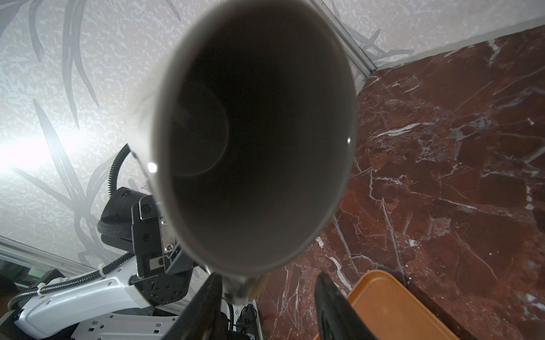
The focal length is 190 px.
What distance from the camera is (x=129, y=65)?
0.509 m

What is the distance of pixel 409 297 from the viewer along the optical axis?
25.1cm

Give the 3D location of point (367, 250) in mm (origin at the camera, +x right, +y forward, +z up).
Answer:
(178, 335, -129)

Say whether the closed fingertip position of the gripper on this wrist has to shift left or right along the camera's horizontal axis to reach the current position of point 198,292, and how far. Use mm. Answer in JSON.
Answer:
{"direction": "left", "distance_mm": 26}

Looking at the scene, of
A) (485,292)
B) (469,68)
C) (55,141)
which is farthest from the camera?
(55,141)

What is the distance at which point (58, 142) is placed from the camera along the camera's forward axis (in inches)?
20.30

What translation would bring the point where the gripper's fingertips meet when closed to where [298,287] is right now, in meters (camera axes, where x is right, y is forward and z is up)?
(0.074, 0.323, -0.187)

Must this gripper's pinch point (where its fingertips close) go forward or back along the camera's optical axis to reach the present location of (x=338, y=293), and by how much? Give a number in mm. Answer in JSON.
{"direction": "back", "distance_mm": 19}

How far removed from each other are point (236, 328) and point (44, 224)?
62.0 cm

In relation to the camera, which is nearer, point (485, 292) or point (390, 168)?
point (485, 292)

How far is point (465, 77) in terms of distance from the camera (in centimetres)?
34.3

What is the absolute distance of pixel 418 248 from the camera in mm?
273

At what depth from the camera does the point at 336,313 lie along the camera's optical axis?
6.7 cm

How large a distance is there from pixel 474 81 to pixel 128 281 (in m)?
0.620

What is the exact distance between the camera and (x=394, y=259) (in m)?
0.293

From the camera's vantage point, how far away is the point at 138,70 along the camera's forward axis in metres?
0.516

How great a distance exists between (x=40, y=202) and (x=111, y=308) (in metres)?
0.502

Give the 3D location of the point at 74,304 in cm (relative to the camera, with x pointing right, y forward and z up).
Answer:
(-26.5, 26.6, -17.4)

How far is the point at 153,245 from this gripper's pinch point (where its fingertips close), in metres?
0.127

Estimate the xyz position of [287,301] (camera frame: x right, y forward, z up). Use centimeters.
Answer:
(4.9, 42.7, -27.2)

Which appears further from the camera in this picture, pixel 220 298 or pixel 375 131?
pixel 375 131

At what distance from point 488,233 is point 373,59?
1.845ft

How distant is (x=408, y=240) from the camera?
0.290 meters

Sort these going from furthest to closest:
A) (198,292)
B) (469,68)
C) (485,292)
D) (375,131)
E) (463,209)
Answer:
(375,131) → (469,68) → (463,209) → (485,292) → (198,292)

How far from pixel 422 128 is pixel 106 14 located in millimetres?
755

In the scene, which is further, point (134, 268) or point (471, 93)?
point (471, 93)

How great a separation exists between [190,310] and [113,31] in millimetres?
664
